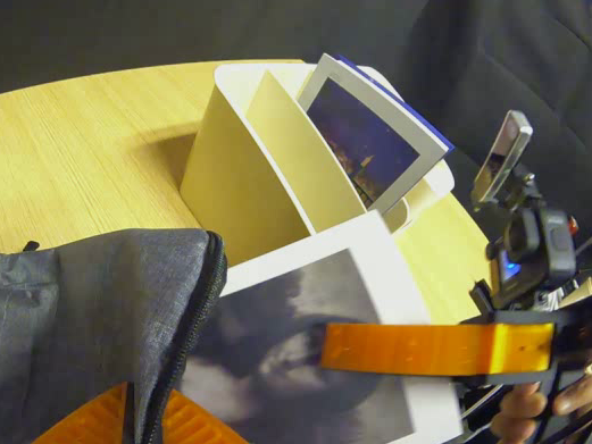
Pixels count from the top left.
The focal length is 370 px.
Input: Would you say pixel column 277, row 52 sits under 1 m away from the camera?
Output: Yes.
Input: How far is pixel column 134, row 442 away from pixel column 209, row 30? Roughly is fine. Tell me briefly.
Output: Best guess: 0.72 m.
Input: Estimate depth: pixel column 134, row 442. Roughly is fine. Tell me briefly.
Output: About 0.08 m.
Input: What's the range from the camera to pixel column 209, row 30? Roughly is fine. Tell me briefly.
Output: Close to 0.60 m.
Input: Pixel column 48, row 158 closer than 0.17 m to the lens?
Output: No.
